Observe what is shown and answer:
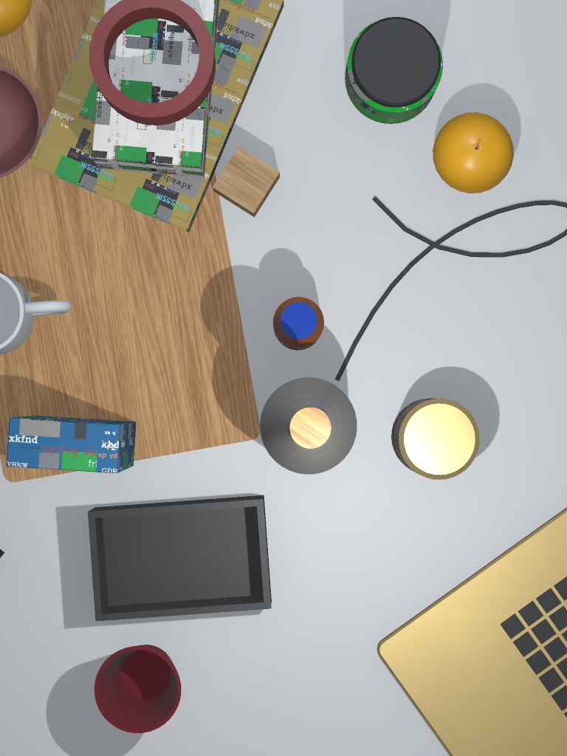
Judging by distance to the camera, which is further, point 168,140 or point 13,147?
point 13,147

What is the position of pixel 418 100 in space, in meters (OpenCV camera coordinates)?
(0.112, -0.230, 1.705)

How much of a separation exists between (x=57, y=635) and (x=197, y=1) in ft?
1.828

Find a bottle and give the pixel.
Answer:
(298, 323)

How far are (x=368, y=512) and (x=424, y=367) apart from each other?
0.446 feet

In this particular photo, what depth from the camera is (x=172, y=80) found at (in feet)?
5.521

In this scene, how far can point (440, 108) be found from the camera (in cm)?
179.7

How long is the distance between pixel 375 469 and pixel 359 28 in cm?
38.5

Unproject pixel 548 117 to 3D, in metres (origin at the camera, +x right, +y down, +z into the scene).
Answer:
(0.231, -0.227, 1.797)

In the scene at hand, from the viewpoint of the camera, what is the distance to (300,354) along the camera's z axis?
1.795 meters

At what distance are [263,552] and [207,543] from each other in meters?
0.083

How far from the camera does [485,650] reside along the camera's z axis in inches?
70.10

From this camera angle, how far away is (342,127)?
1.797 metres

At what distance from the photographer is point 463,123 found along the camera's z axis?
5.713 feet

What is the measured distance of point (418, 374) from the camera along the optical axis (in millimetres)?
1795

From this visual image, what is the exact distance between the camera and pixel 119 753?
1.792m

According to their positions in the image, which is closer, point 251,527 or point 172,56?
point 172,56
